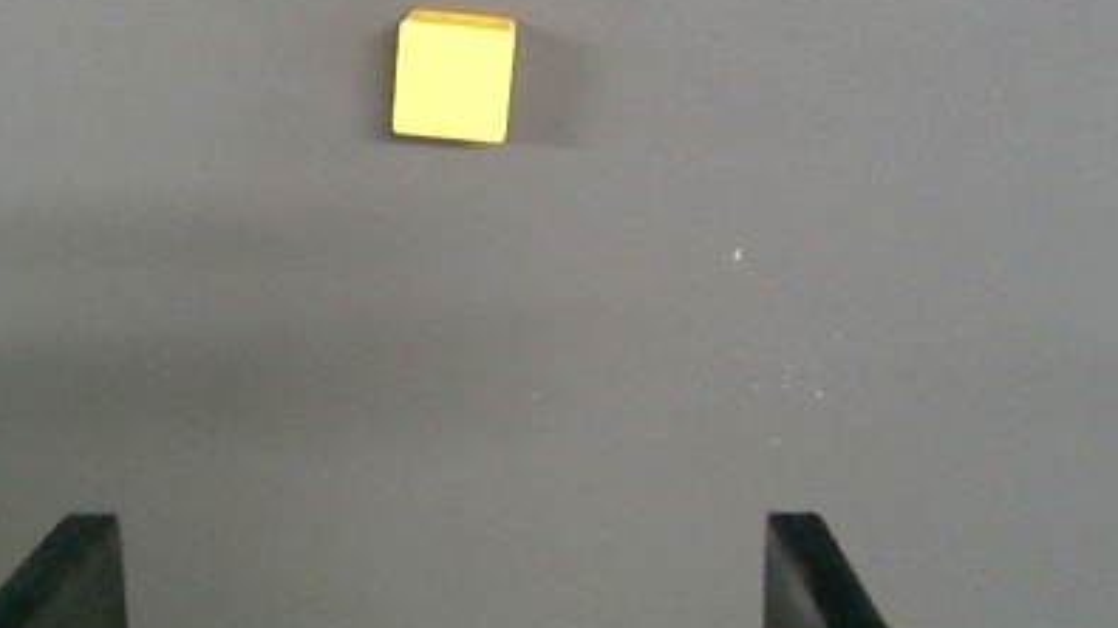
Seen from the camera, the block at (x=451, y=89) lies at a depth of 47.4 centimeters.
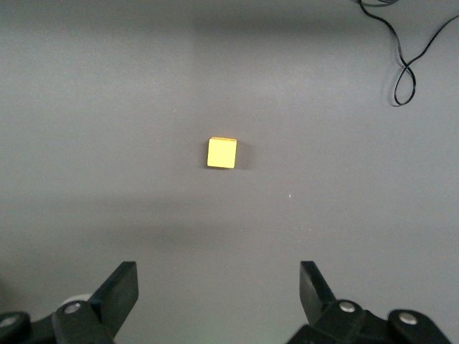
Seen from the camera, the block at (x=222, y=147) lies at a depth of 50.3 centimeters.
